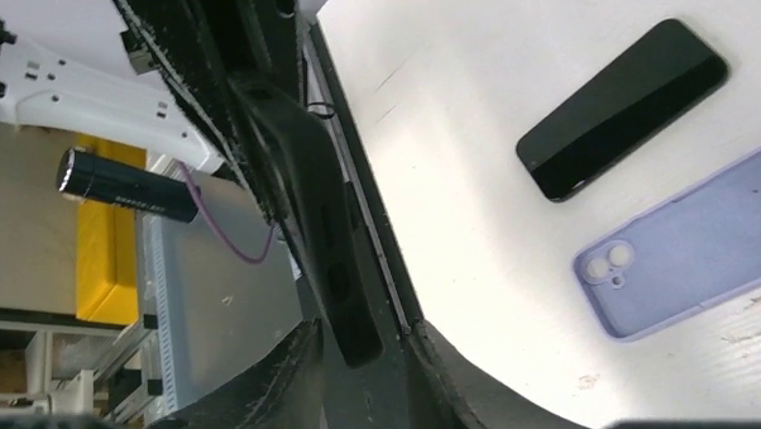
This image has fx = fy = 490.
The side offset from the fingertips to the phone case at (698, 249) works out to 0.217 metres right.
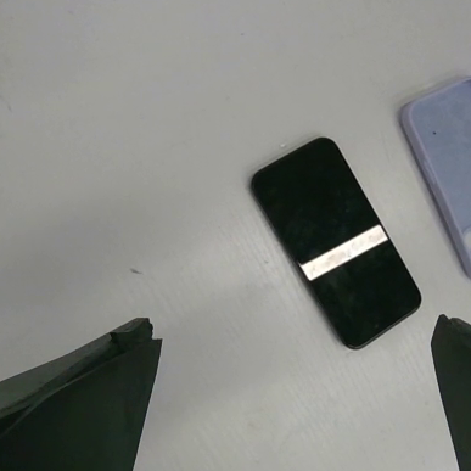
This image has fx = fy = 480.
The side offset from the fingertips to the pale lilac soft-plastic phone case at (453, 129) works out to 0.117 metres right.
